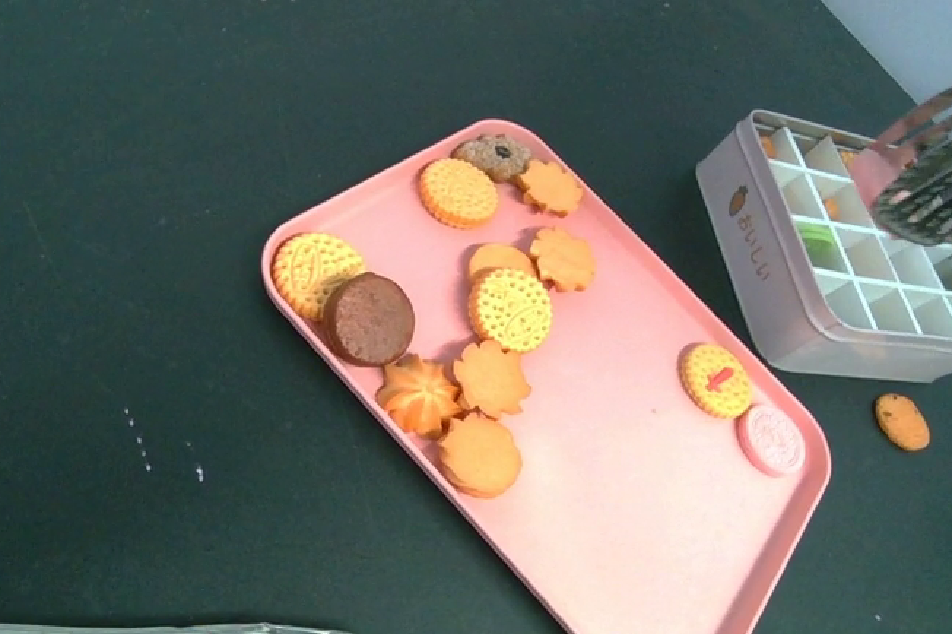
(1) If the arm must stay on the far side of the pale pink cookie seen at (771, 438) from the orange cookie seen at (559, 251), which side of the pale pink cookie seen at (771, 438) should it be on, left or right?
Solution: Right
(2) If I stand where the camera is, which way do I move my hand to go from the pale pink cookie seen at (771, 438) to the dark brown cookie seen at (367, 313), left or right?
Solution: Left
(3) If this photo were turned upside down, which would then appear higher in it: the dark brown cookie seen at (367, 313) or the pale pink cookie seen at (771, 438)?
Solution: The pale pink cookie
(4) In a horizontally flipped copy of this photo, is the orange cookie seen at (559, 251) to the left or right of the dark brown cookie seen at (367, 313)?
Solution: Left
